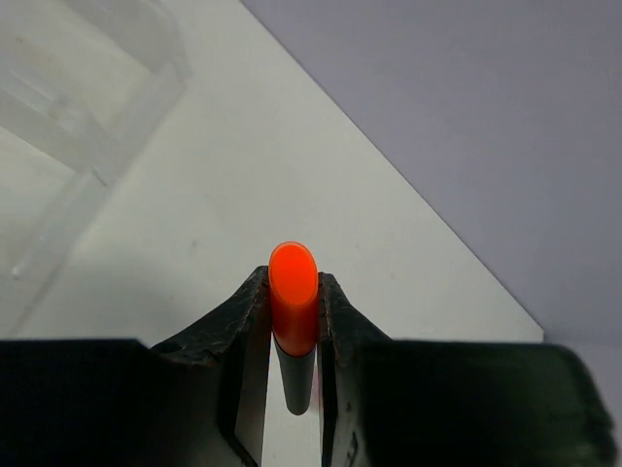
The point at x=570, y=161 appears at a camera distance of 0.43 meters.
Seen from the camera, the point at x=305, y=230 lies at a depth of 0.47 meters.
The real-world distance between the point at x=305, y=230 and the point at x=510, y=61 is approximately 0.27 meters.
